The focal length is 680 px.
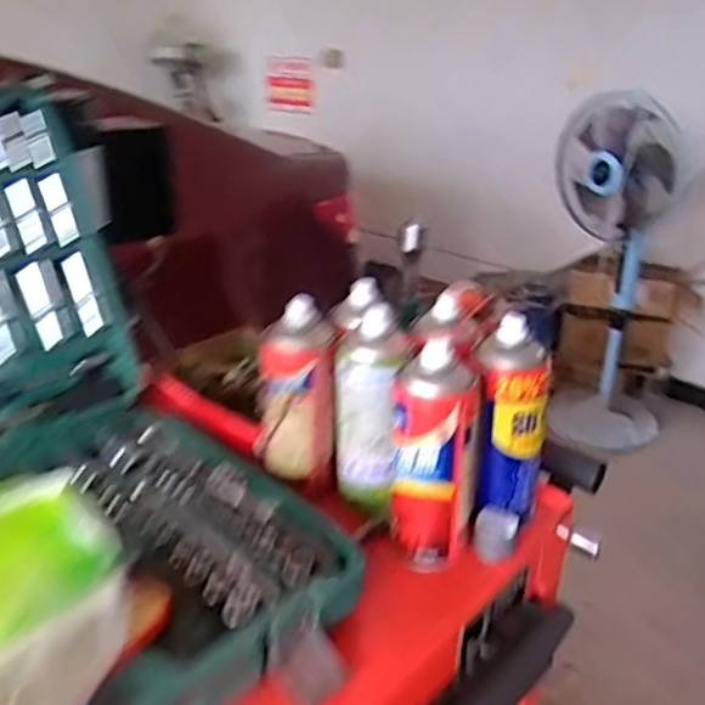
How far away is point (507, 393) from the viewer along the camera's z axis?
0.530 m

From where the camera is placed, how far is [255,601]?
1.496 ft

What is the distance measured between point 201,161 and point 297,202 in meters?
0.324

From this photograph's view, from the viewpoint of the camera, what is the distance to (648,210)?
2.430 m

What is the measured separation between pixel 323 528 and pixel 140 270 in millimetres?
558

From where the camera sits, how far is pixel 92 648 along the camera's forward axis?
37.1 centimetres

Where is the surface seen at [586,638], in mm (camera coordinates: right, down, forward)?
(613, 750, 1774)

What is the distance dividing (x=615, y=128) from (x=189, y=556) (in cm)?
215.0

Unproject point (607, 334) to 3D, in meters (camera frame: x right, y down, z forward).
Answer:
(1.041, -0.072, 2.768)

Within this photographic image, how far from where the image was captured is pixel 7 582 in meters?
0.389

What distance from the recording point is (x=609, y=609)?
177.5cm

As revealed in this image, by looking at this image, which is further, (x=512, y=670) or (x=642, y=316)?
(x=642, y=316)

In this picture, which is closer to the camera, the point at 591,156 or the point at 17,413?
the point at 17,413

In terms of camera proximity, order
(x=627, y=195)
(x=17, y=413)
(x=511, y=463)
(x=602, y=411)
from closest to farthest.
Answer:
1. (x=511, y=463)
2. (x=17, y=413)
3. (x=627, y=195)
4. (x=602, y=411)

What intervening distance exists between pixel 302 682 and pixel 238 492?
177 mm

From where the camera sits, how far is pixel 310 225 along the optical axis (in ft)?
7.372

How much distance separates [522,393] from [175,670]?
31.1 centimetres

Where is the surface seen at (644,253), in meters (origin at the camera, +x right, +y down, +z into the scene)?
(1.117, -0.379, 2.588)

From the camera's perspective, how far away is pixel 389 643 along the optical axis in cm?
47.6

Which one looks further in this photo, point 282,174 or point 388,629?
point 282,174

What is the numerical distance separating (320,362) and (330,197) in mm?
1673

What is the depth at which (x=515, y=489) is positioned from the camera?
0.562 meters

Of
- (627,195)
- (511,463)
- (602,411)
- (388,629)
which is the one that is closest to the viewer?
(388,629)
